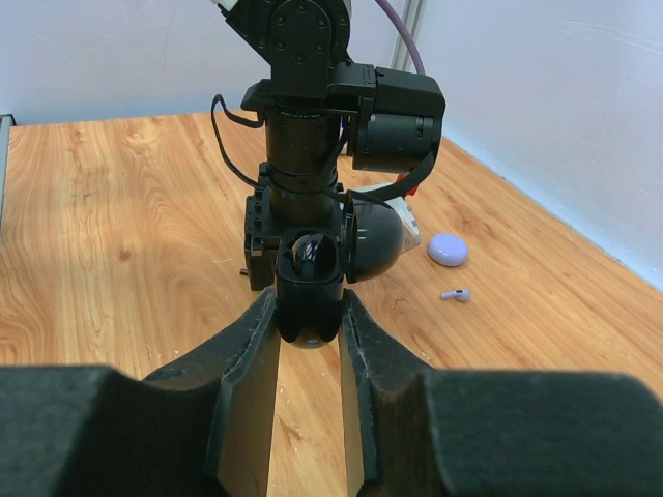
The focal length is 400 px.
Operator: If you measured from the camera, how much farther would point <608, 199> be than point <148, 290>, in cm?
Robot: 17.0
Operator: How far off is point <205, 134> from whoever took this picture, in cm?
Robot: 66.5
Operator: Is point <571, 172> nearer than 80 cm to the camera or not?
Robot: Yes
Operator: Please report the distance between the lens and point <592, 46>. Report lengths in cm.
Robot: 55.0
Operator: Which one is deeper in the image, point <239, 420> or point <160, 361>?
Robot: point <160, 361>
